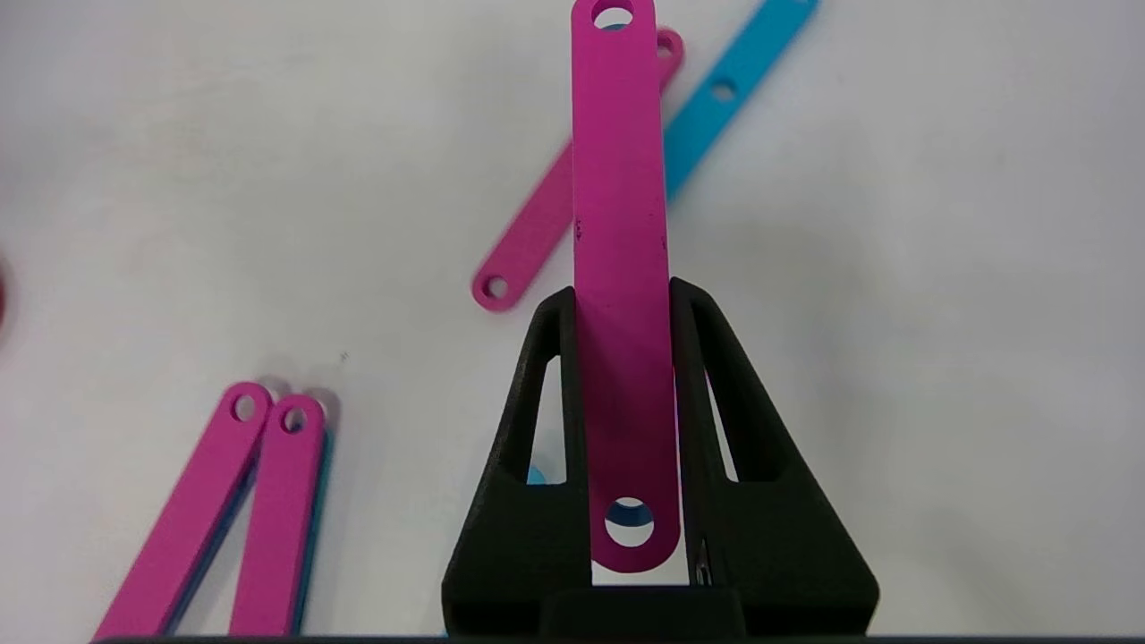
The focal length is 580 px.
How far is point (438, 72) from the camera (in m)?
0.237
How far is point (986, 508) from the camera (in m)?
0.179
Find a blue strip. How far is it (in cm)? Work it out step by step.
Location: (773, 28)
Endpoints: (709, 74), (745, 101)
Size in pixels = sqrt((745 - 709)^2 + (101 - 74)^2) = 45 px
Real size: about 1.7 cm
Depth = focal length * real size / size in pixels = 580 * 1.7 / 45 = 21.9 cm
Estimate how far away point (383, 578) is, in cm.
19.7
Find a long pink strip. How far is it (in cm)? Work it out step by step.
Location: (275, 535)
Endpoints: (251, 512), (310, 522)
Size in pixels = sqrt((310 - 251)^2 + (522 - 512)^2) = 60 px
Real size: about 2.0 cm
Depth = focal length * real size / size in pixels = 580 * 2.0 / 60 = 19.3 cm
